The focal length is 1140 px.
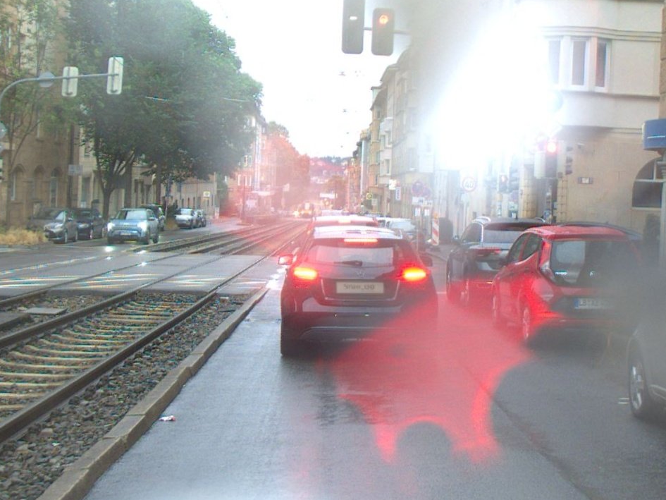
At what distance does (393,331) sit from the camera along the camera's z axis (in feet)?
40.5

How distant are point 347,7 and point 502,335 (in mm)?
13087

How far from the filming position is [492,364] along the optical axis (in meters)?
12.2

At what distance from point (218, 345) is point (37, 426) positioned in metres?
4.69

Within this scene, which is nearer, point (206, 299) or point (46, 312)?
point (46, 312)

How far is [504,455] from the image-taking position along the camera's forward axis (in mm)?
7645

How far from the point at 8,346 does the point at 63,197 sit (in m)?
56.9

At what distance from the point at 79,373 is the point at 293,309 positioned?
2.33m

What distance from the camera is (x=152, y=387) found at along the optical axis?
32.6ft

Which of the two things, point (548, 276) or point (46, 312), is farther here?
point (46, 312)

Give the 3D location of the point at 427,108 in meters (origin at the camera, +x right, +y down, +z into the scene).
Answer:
(6.44, -9.24, 77.49)

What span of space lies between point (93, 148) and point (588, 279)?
51520mm

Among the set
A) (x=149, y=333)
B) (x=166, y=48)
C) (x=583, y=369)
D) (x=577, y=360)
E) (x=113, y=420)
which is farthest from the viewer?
(x=166, y=48)

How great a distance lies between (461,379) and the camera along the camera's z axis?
1117 centimetres

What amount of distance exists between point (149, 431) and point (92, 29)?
55.7 m

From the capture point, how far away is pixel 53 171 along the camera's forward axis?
220 feet

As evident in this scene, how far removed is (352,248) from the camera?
40.7 feet

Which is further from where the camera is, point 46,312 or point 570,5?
point 570,5

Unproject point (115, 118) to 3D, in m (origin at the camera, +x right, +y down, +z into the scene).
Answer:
(-11.51, -6.63, 60.57)

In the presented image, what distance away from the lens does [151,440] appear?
7.97 m

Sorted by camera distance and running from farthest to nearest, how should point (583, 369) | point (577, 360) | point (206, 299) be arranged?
point (206, 299)
point (577, 360)
point (583, 369)

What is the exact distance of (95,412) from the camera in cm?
899

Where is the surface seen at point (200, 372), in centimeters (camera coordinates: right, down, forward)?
(-130, 115, 1131)
